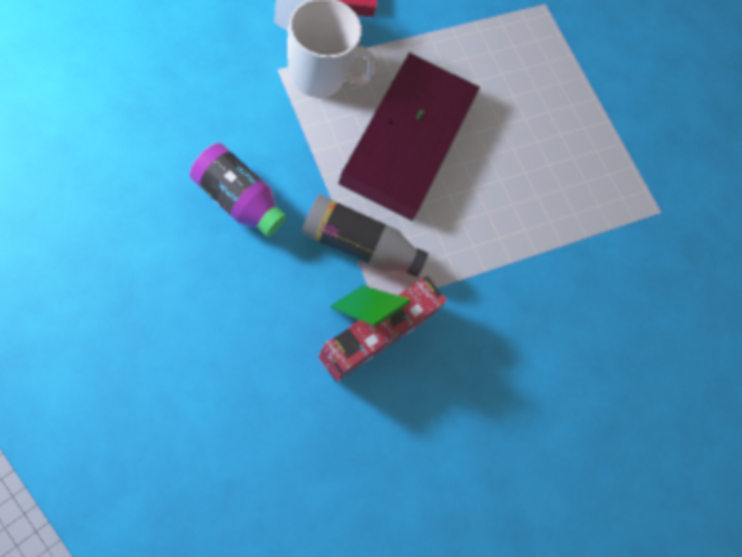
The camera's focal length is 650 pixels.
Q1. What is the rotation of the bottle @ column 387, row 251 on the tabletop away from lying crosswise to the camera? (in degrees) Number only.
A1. 22

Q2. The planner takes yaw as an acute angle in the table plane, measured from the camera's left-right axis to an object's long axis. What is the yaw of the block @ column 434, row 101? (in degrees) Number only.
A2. 65

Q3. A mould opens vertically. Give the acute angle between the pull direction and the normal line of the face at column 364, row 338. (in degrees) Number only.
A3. 0

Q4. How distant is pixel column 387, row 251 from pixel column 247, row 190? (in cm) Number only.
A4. 15.8

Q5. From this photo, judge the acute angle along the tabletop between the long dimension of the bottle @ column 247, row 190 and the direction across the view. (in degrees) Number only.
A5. 42

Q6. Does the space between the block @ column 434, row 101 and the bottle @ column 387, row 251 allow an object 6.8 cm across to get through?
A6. no

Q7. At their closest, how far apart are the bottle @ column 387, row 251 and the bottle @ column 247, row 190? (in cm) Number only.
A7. 2.2

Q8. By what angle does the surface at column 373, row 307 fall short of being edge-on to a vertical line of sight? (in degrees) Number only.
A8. 33

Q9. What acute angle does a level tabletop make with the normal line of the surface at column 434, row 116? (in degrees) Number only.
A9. 89

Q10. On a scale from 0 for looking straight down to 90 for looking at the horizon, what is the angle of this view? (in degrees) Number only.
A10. 23

